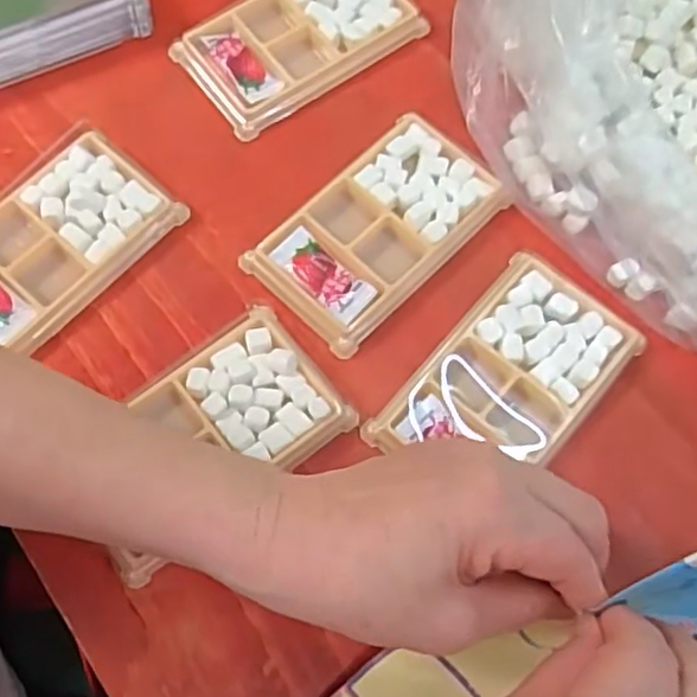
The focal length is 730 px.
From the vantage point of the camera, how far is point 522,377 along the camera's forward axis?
1.269 ft

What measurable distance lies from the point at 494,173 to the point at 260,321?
0.159m

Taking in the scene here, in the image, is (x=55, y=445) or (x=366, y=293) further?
(x=366, y=293)

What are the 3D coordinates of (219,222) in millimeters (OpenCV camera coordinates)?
(-74, -70, 414)

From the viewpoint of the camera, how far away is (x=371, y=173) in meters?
0.421

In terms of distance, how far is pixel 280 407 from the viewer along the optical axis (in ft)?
1.195

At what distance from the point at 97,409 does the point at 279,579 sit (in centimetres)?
9.5

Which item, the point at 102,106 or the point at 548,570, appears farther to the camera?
the point at 102,106

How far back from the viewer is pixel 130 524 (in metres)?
0.245

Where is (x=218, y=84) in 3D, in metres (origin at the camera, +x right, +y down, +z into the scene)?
(-0.077, -0.151, 0.431)

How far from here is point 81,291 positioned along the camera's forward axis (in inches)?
14.81

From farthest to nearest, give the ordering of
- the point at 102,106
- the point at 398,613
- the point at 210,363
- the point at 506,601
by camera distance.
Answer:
the point at 102,106
the point at 210,363
the point at 506,601
the point at 398,613

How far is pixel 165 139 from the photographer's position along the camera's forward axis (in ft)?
1.397

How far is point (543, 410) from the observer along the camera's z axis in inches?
15.18

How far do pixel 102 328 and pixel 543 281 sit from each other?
0.235 meters

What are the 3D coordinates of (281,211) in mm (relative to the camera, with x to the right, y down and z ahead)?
(-40, -75, 417)

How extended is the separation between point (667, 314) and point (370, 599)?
0.254 meters

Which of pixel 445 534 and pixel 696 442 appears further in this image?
pixel 696 442

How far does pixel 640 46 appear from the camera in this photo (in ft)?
1.509

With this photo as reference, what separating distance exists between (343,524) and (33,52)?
34.4cm

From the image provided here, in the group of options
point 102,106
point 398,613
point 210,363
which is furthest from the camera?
point 102,106

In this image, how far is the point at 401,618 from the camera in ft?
0.781

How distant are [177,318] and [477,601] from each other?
219mm
